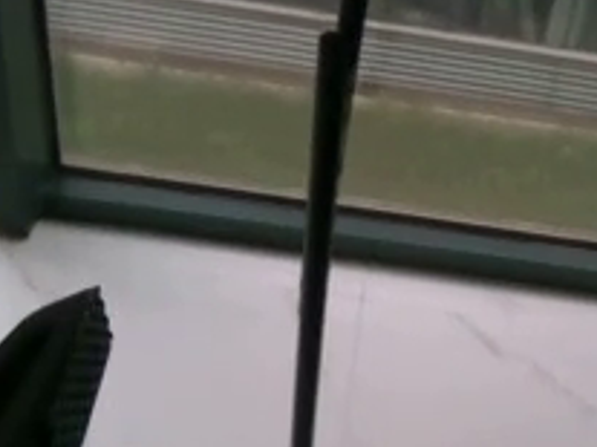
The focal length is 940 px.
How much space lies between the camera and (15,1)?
5.188 ft

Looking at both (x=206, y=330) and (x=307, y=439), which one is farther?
(x=206, y=330)

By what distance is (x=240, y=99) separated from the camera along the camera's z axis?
70.02 inches

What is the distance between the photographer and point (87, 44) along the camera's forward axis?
1.749m

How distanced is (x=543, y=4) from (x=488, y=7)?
0.092 m

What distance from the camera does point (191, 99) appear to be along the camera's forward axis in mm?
1789

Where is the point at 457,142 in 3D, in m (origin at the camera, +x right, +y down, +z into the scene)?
(0.301, -0.146, 1.779)

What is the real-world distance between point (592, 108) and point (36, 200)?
3.338 ft

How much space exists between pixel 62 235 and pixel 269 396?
53.9 cm

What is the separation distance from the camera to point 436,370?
5.099 feet

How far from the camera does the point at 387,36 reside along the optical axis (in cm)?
167.2

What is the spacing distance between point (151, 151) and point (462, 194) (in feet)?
1.975

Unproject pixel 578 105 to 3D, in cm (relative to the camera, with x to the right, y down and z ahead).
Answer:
(51.1, -21.1, 171.0)

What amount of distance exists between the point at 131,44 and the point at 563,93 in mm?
771

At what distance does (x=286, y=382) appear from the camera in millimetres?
1497

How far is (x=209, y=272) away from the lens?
1710 millimetres

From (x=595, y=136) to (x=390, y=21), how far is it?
0.437 m

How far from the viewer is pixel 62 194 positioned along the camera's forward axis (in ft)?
5.883

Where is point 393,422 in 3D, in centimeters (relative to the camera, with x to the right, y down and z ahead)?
(15.1, 31.4, 144.7)
